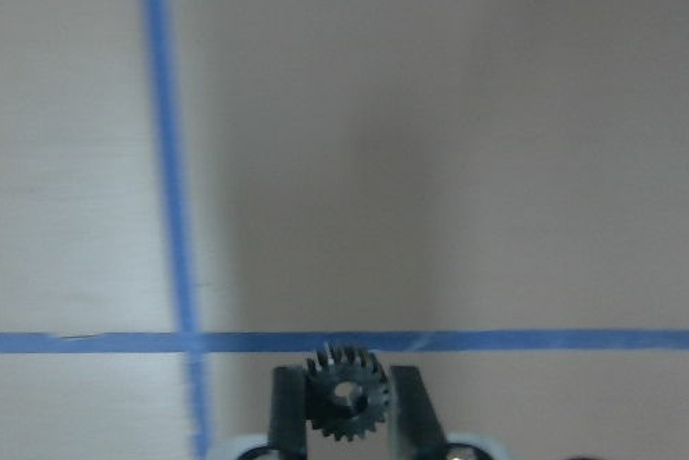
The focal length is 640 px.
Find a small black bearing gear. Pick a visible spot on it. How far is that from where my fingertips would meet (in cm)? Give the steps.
Where the fingertips would meet: pixel (345, 406), depth ≈ 16.0 cm
Small black bearing gear: pixel (349, 394), depth ≈ 14.8 cm
Forward = object depth - fingertip depth = 14.8 - 16.0 = -1.2 cm
Right of the fingertips ≈ 0.0 cm
Down from the fingertips ≈ -0.7 cm
Distance = √(forward² + right² + down²) = √((-1.2)² + 0.0² + (-0.7)²) = 1.4 cm
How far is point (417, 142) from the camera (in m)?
0.27
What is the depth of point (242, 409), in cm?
30.1
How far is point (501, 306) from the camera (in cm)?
28.7
